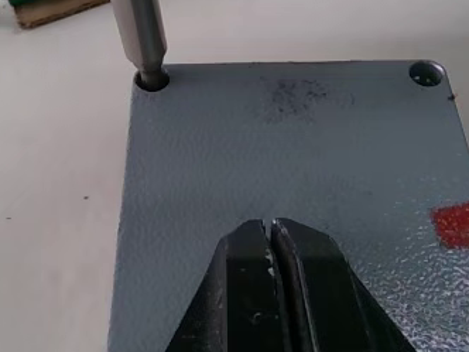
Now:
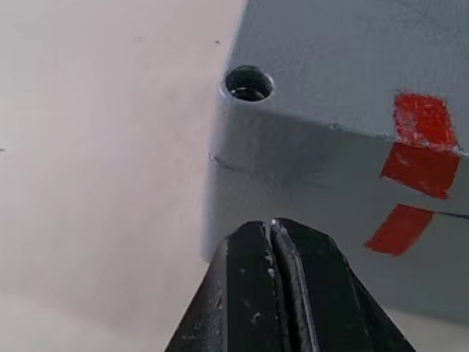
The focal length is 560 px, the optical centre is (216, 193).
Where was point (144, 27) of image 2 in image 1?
[10, 203]
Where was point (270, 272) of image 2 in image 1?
on the gripper
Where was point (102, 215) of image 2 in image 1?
out of view
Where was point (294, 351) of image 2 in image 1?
on the gripper
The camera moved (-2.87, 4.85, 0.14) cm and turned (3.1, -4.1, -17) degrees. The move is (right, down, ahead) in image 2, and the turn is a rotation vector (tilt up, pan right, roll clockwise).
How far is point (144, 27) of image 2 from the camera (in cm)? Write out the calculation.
Match in image 1: (10, 203)
Lens distortion: small
Corrected for the turn = (10, 203) rotated by (-3.1, 4.1, 17) degrees = (55, 179)
Shift in y = 179 - 27 = 152 px
Pixels from centre = 179 - 193 = -14 px
Depth = (focal length × move down - pixels from centre × move ahead) / shift = (560 × 4.85 - (-14) × 0.14) / 152 = (2716 - (-1.96)) / 152 = 2717.96 / 152 = 17.9 cm
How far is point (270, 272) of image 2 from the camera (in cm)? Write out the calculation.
Match in image 1: it moves with the camera, so can't triangulate
Depth ≈ 8.2 cm
